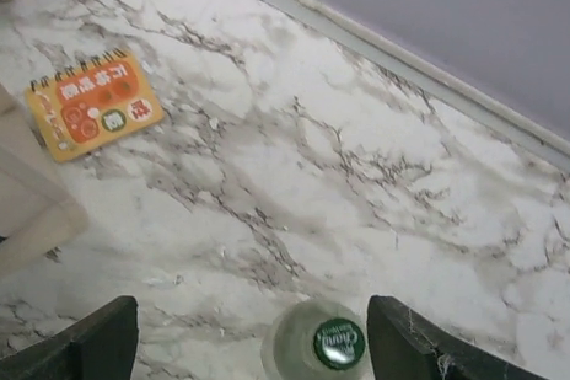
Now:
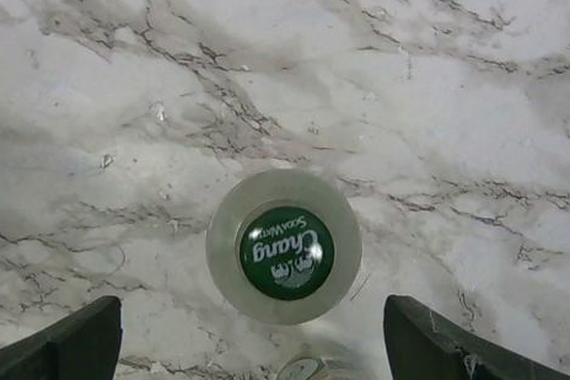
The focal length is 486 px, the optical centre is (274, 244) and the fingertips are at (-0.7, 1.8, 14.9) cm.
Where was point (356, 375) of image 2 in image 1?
out of view
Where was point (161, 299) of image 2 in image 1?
out of view
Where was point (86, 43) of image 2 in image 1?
[177, 197]
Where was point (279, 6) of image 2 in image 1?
[312, 191]
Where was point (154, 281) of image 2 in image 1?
[200, 372]
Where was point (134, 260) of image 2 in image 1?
[187, 355]
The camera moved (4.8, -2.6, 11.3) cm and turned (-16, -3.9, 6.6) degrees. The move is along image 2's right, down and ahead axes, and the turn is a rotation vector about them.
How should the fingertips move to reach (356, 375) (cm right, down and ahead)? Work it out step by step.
In image 1: out of view, so can't triangulate
Depth by eye ~ 22.9 cm
Right of the camera = (x - centre x) * depth / focal length = (356 - 274) * 22.9 / 486 = 3.9 cm
Down from the camera = (y - centre y) * depth / focal length = (375 - 244) * 22.9 / 486 = 6.2 cm
From the fingertips = (right, down, depth) - fingertips = (3.9, 6.2, 22.9) - (-0.7, 1.8, 14.9) = (4.6, 4.4, 8.0) cm
Between the fingers? no
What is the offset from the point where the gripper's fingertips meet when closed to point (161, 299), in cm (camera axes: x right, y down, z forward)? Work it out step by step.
In image 1: out of view, so can't triangulate
Depth by eye ~ 30.4 cm
Right of the camera = (x - centre x) * depth / focal length = (161 - 274) * 30.4 / 486 = -7.1 cm
Down from the camera = (y - centre y) * depth / focal length = (299 - 244) * 30.4 / 486 = 3.4 cm
From the fingertips = (right, down, depth) - fingertips = (-7.1, 3.4, 30.4) - (-0.7, 1.8, 14.9) = (-6.4, 1.6, 15.5) cm
Between the fingers? no
